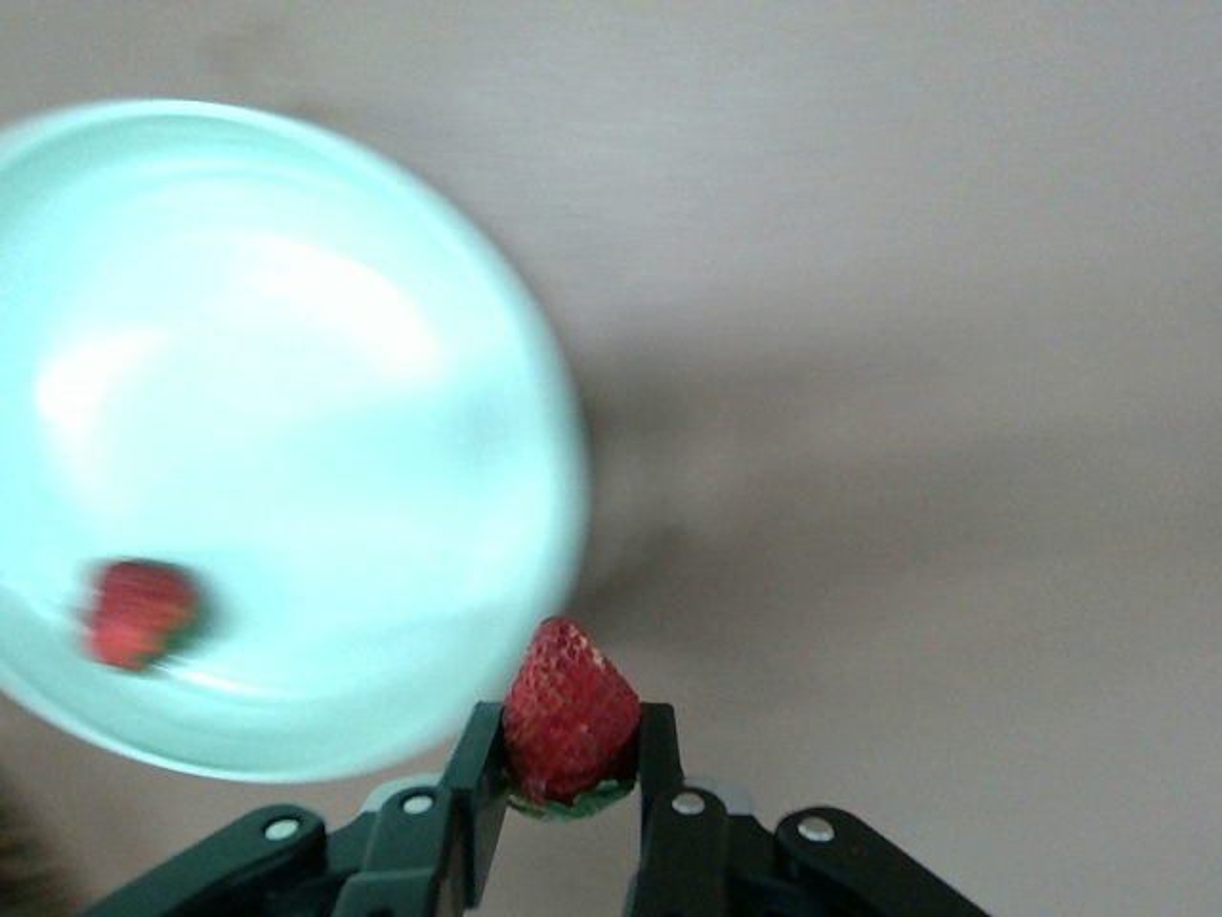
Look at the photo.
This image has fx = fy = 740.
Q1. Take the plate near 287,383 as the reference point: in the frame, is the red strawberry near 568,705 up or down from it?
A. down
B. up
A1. A. down

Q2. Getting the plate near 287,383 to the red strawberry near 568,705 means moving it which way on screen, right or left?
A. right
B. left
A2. A. right

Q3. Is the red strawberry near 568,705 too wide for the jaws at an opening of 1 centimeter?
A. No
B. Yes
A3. B. Yes

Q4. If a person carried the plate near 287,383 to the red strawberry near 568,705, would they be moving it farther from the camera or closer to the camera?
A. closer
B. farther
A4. A. closer

